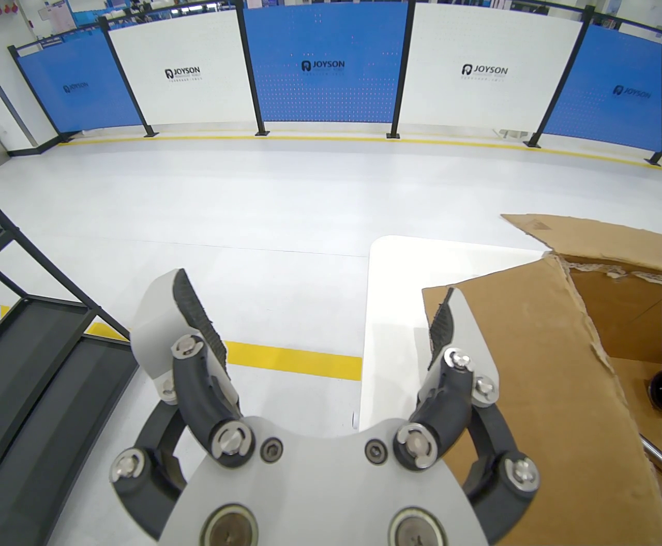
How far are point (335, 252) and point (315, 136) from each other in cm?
187.2

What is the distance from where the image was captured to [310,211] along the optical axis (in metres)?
1.749

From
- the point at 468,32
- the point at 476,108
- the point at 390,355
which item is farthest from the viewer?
the point at 476,108

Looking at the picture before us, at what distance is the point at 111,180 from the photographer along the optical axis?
7.013ft

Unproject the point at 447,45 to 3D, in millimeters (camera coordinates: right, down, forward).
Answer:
(1106, -2054, 2028)

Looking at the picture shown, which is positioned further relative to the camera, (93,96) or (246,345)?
(93,96)

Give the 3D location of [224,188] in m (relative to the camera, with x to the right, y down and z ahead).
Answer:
(-0.783, -0.731, 1.978)

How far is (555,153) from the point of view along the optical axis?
240.7 centimetres

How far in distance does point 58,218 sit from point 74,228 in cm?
27.3

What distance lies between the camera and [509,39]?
1.913 m

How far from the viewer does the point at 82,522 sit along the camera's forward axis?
0.669 m

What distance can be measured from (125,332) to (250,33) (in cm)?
275.9

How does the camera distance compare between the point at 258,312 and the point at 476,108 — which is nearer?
the point at 258,312

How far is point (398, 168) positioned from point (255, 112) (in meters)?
1.715

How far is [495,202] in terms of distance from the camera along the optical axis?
71.03 inches

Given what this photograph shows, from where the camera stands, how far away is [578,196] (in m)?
1.871

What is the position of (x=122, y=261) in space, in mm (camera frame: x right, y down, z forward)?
(-1200, -108, 1451)

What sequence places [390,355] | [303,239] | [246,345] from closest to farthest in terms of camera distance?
1. [390,355]
2. [246,345]
3. [303,239]

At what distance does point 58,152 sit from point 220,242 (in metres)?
3.123

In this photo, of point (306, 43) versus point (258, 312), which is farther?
point (306, 43)

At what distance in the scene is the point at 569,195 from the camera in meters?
1.883

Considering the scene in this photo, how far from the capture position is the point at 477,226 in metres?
1.629

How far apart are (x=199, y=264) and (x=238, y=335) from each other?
1.825 ft
